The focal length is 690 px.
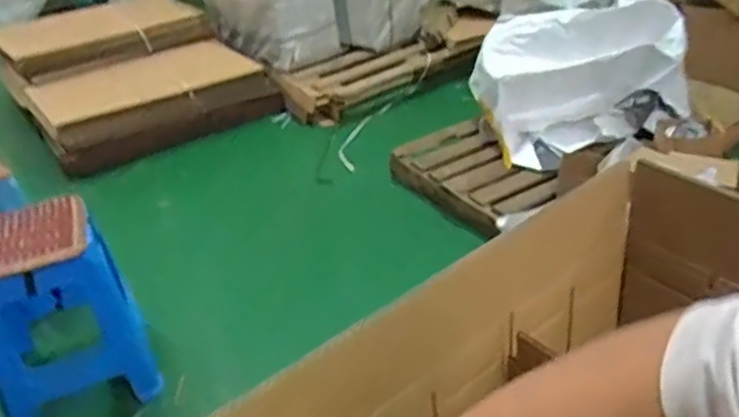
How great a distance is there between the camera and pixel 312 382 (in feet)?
1.547

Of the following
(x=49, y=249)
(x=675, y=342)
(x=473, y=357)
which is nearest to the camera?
(x=675, y=342)

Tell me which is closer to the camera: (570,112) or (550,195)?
(550,195)

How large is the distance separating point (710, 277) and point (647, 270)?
0.197 ft

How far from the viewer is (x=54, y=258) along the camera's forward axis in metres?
1.571

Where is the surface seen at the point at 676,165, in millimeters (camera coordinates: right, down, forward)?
(824, -113, 1787)

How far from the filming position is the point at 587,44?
8.092 ft

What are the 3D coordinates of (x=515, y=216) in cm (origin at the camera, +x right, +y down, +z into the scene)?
(43.3, 2.3, 202.8)

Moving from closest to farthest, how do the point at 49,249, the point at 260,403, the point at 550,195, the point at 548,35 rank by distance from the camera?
the point at 260,403
the point at 49,249
the point at 550,195
the point at 548,35

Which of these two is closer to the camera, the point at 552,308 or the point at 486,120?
the point at 552,308

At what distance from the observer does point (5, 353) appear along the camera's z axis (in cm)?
163.5

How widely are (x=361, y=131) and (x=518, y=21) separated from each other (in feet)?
2.429

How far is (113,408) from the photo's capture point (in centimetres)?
172.2

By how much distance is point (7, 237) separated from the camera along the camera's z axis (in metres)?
1.645

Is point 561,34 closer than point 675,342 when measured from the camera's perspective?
No

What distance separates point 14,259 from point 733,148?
204.3cm

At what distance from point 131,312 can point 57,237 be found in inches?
10.02

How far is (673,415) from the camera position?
0.280 m

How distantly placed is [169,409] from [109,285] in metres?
0.325

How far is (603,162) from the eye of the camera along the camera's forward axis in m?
2.258

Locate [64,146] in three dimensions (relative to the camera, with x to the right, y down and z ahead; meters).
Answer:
(-1.139, -0.237, 2.725)

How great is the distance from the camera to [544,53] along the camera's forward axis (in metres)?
2.431

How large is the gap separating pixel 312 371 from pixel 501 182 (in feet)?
5.809
